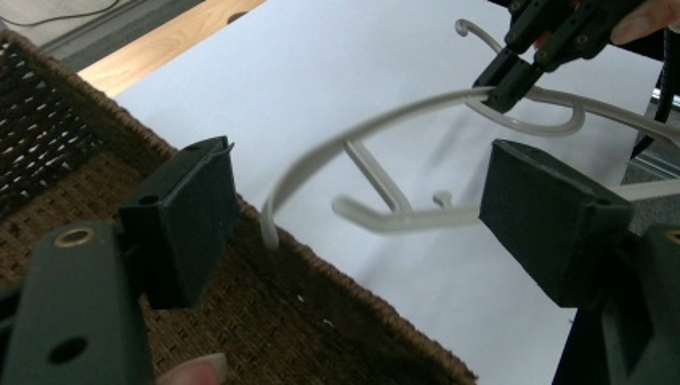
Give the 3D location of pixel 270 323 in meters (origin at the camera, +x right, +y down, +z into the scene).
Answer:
(-0.053, 0.099, 0.265)

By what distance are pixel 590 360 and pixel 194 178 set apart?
35.7 centimetres

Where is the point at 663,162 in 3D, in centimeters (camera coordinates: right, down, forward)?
(99.0, -9.2, 106.0)

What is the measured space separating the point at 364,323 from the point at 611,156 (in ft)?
1.170

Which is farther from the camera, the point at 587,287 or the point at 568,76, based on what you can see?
the point at 568,76

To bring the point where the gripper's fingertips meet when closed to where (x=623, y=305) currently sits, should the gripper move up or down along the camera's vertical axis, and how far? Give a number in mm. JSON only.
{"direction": "down", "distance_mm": 27}

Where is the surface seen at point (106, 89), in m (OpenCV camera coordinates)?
(-0.282, -0.125, 0.417)

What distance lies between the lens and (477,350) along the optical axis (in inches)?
10.35

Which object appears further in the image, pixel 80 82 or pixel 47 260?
pixel 80 82

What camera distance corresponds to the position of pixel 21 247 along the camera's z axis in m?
0.289

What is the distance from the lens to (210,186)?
9.2cm

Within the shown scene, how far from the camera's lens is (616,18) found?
0.197 m

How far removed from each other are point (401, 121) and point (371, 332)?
0.816 ft

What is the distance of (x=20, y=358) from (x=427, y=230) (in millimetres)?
296

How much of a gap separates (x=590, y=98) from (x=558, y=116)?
35 mm

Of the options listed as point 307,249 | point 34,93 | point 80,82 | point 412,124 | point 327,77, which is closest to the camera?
point 307,249

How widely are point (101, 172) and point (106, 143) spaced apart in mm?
28

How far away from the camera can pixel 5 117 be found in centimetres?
28.0

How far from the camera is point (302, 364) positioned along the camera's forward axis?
9.88 inches

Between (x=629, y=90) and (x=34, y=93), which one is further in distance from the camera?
(x=629, y=90)

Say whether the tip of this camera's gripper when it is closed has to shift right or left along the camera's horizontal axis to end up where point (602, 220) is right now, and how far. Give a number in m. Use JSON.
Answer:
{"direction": "right", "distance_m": 0.049}

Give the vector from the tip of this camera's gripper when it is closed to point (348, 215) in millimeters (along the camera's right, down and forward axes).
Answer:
(3, 25, 205)

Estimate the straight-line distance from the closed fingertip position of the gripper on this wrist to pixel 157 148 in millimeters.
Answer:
156

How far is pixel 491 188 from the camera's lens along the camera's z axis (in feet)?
0.347

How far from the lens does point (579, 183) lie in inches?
3.04

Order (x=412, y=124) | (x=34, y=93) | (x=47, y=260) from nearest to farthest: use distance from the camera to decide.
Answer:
(x=47, y=260) → (x=34, y=93) → (x=412, y=124)

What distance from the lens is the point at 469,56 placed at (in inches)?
17.94
